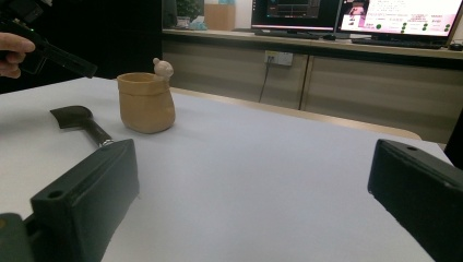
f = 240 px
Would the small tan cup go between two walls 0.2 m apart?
yes
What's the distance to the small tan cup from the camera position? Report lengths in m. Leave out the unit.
0.335
